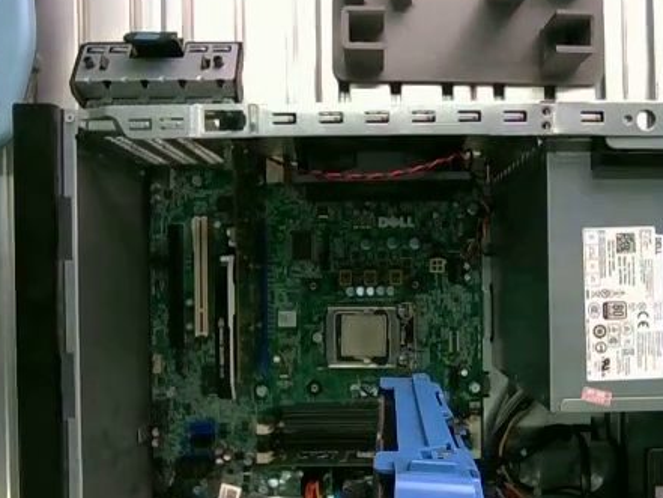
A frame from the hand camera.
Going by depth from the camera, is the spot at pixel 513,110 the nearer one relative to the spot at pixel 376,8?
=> Yes
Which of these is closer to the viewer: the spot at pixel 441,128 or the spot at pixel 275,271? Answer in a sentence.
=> That would be the spot at pixel 441,128.
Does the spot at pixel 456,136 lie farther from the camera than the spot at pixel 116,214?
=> No
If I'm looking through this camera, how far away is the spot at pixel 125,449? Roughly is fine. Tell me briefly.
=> 40 centimetres or so.
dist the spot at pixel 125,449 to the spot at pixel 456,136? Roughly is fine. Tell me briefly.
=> ~30 centimetres
